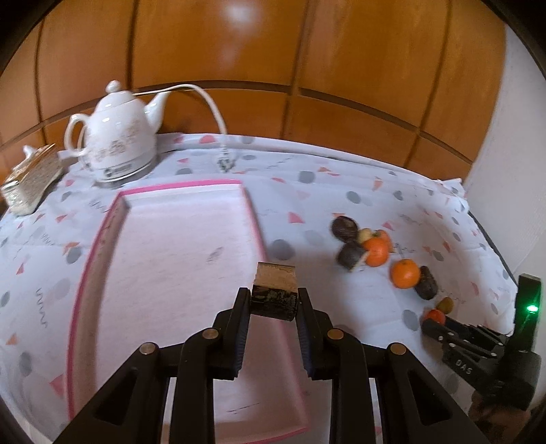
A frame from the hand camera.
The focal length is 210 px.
Query: To move the pink-rimmed tray at pixel [250, 218] onto the spot where the dark-skinned half fruit at pixel [273, 295] is, which way and how far in camera left/right, up/down and forward/back?
Result: 2.4 cm to the right / 5.2 cm down / 12.8 cm back
Query: Quick check: is the dark-skinned half fruit at pixel [273, 295] less than 1 cm wide? (Y/N)
Result: N
